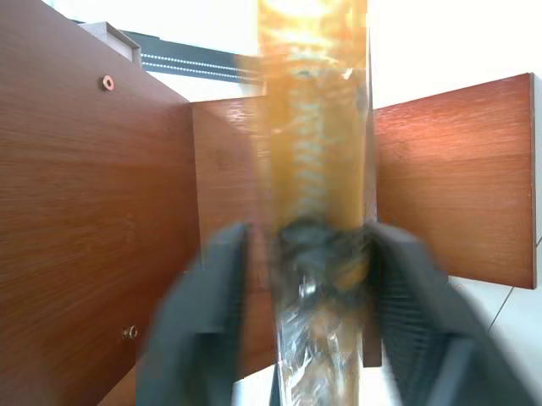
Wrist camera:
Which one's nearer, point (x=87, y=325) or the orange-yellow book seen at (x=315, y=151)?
The orange-yellow book seen at (x=315, y=151).

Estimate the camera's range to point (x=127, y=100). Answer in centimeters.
~18.5 cm.

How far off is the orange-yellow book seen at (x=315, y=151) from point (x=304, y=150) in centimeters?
~0.2 cm.

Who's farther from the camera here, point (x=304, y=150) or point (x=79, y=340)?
Point (x=79, y=340).

